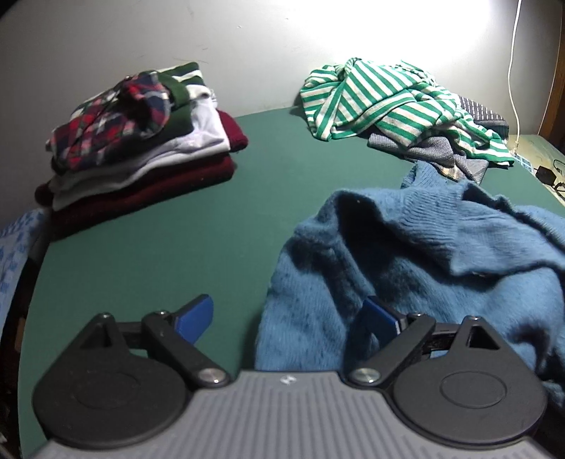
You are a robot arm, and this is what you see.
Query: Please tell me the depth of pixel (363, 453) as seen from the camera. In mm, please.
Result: 35 mm
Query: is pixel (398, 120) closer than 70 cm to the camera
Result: yes
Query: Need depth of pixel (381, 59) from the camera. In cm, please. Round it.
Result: 45 cm
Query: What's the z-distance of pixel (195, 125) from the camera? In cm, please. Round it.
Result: 29 cm
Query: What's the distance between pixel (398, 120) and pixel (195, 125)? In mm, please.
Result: 271 mm
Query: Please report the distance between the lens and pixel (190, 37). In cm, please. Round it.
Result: 33 cm
